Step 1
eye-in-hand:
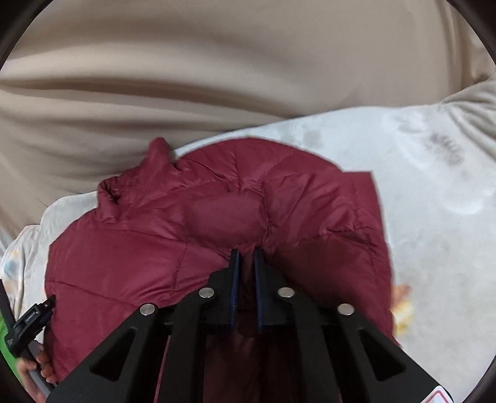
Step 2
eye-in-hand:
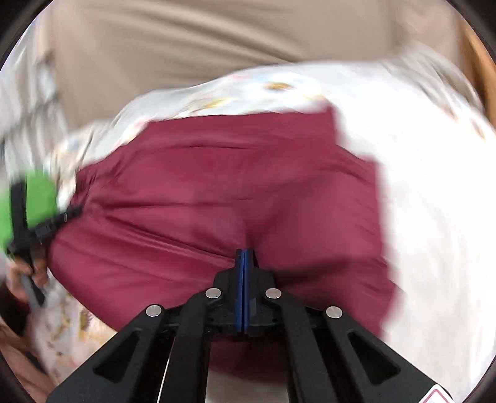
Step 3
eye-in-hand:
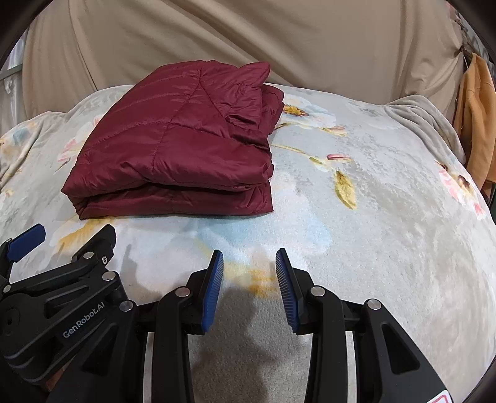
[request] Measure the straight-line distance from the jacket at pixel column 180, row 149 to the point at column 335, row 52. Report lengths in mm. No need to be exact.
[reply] 514 millimeters.
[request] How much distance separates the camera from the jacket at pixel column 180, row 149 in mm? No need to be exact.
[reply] 140 millimeters.
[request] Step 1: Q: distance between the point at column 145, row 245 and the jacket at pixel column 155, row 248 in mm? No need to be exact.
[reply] 15 millimeters.
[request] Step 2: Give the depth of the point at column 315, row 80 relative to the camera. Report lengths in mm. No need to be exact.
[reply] 347 millimeters.
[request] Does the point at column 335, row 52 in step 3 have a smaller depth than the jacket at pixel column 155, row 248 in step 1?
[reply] No.
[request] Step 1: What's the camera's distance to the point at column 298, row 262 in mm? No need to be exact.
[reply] 121 millimeters.
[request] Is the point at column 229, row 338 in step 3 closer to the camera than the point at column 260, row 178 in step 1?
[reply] Yes.
